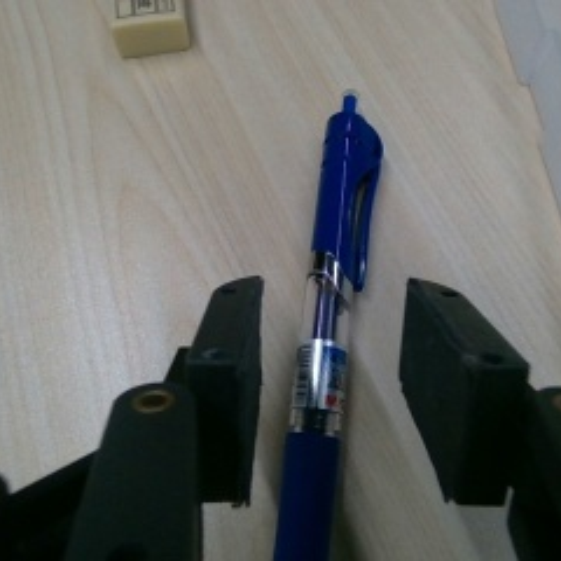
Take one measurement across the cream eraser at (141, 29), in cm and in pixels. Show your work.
True span ≈ 2.2 cm
Edges: (113, 29), (188, 29)
Span in pixels = 188 − 113 = 75 px
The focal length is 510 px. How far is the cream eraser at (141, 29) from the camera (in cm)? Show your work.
Depth = focal length × true span ÷ span in pixels = 510 × 2.2 ÷ 75 = 15.0 cm
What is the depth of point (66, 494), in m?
0.06
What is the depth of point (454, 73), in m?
0.16
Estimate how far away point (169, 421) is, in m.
0.06
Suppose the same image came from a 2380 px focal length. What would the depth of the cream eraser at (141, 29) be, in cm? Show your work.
Depth = focal length × true span ÷ span in pixels = 2380 × 2.2 ÷ 75 = 69.8 cm
